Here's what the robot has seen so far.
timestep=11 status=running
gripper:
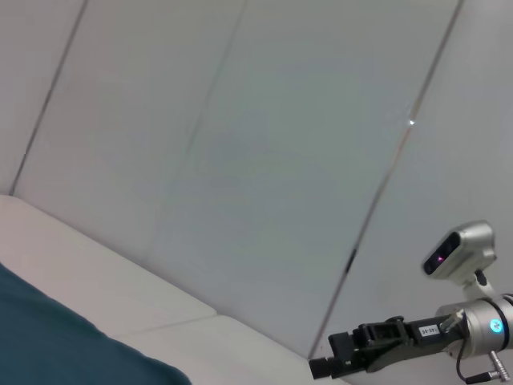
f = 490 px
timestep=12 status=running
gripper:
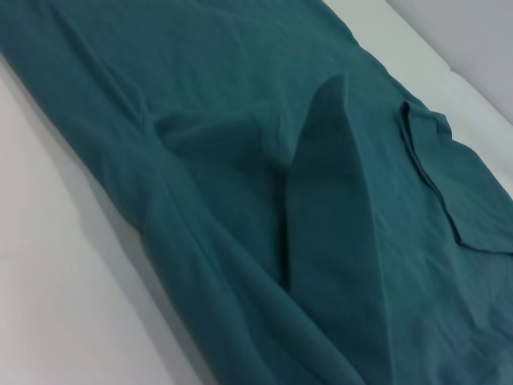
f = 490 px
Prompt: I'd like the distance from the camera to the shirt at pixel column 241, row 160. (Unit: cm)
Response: 32.3

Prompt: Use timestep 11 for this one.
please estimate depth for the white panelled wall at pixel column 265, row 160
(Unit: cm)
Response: 91.3

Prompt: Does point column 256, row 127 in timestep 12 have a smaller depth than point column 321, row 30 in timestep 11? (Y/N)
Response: Y

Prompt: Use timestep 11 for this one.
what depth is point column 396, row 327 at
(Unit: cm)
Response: 49.3

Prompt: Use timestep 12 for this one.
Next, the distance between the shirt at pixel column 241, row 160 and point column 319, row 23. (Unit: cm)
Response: 35.0

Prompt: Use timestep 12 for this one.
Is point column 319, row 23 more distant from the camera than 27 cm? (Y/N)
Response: Y

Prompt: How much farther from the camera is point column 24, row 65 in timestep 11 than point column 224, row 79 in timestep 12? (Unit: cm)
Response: 66.3

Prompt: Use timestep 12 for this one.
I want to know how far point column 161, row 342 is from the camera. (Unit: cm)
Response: 21.0

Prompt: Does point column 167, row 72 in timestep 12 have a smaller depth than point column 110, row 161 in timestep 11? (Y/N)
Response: Y

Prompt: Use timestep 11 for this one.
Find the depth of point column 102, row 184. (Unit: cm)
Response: 105.8

